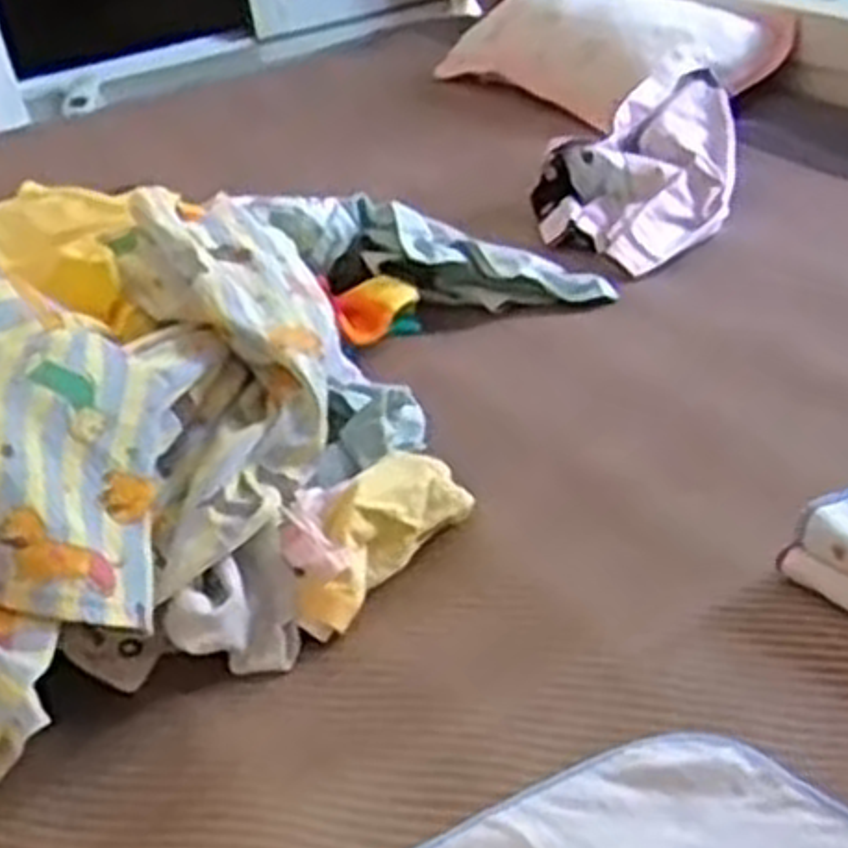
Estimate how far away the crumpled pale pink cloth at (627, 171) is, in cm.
128.1
